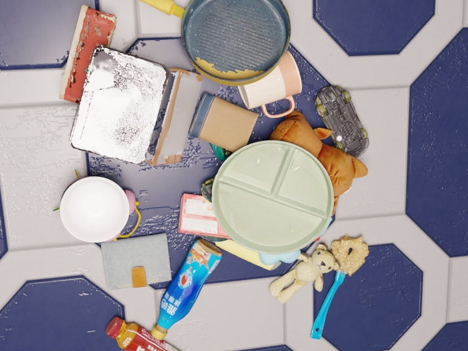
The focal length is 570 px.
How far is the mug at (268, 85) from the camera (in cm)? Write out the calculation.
Edge pixels: (246, 107), (298, 69)
True size across the line of sight ≈ 12.4 cm
Size in pixels = √((298 − 246)² + (107 − 69)²) = 64 px
Distance = focal length × true size / size in pixels = 570 × 12.4 / 64 = 110.4 cm
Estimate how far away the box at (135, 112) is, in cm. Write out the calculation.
Edge pixels: (81, 94), (190, 125)
True size across the line of sight ≈ 19.7 cm
Size in pixels = √((190 − 81)² + (125 − 94)²) = 113 px
Distance = focal length × true size / size in pixels = 570 × 19.7 / 113 = 99.4 cm
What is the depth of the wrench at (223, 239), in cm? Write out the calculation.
Edge pixels: (203, 239), (317, 240)
True size across the line of sight ≈ 23.6 cm
Size in pixels = √((317 − 203)² + (240 − 239)²) = 114 px
Distance = focal length × true size / size in pixels = 570 × 23.6 / 114 = 118.0 cm
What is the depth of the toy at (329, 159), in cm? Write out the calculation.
Edge pixels: (282, 121), (350, 188)
True size across the line of sight ≈ 18.8 cm
Size in pixels = √((350 − 282)² + (188 − 121)²) = 95 px
Distance = focal length × true size / size in pixels = 570 × 18.8 / 95 = 112.8 cm
